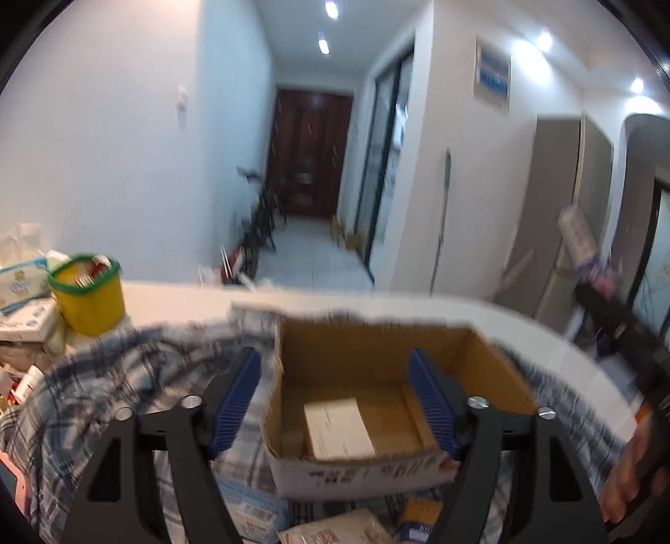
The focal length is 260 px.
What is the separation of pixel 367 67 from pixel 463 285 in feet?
9.826

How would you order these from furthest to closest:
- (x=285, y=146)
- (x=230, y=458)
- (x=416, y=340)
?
(x=285, y=146) > (x=416, y=340) > (x=230, y=458)

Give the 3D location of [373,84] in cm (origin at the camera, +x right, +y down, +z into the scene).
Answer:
(47.5, -243.1, 245.2)

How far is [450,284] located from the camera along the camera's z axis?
1.670 metres

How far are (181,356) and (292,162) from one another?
389.8cm

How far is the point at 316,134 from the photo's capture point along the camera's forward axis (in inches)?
135.61

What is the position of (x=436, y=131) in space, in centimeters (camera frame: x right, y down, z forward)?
(59.2, -87.7, 122.6)

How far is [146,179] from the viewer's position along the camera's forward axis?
2.493 ft

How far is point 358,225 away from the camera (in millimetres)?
3018

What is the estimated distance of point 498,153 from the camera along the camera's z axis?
128.8 centimetres

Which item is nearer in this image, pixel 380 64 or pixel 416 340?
pixel 416 340

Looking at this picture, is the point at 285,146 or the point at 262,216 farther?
the point at 285,146

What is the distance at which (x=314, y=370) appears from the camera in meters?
0.249

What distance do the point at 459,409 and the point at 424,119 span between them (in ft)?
5.117

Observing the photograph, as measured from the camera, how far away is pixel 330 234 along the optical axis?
3.441 meters

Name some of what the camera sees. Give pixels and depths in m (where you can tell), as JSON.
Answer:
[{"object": "beige carton", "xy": [337, 426], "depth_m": 0.168}, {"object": "blue plaid cloth", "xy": [109, 389]}, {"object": "open cardboard box", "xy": [377, 355], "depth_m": 0.248}]

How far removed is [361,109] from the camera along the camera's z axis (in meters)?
2.892

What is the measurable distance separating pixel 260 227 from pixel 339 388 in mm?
2132
